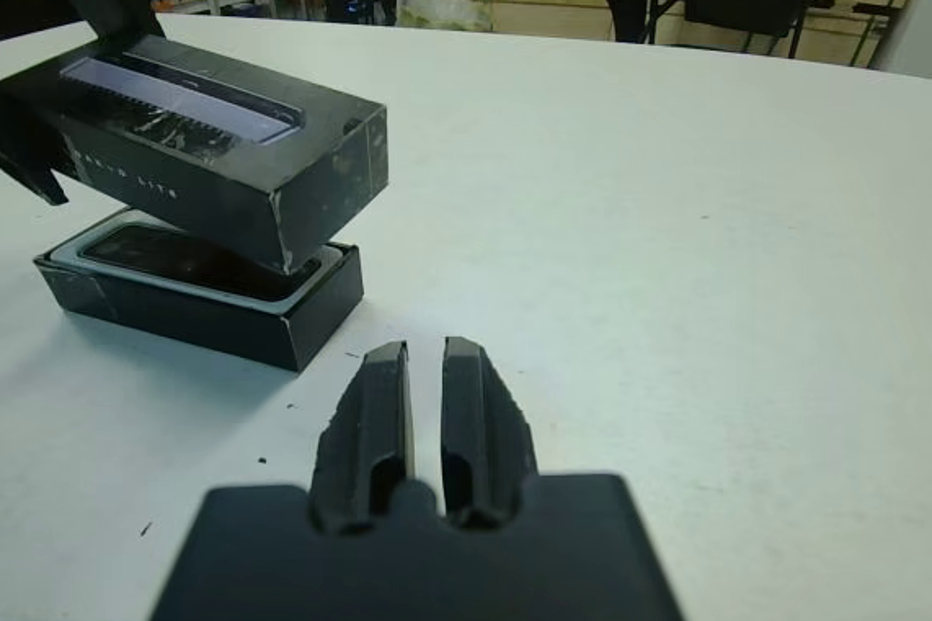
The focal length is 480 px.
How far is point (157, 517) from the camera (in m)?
0.122
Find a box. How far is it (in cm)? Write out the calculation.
Location: (216, 316)
Opposite edges: (36, 262), (350, 313)
Apparent size = sqrt((350 - 36)^2 + (313 - 262)^2) = 318 px
True size ≈ 11.2 cm
Distance from the camera = focal length * true size / apparent size = 480 * 11.2 / 318 = 16.9 cm
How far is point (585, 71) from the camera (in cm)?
43.8
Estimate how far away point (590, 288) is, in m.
0.193
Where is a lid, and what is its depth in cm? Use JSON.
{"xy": [198, 125], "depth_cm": 13.7}
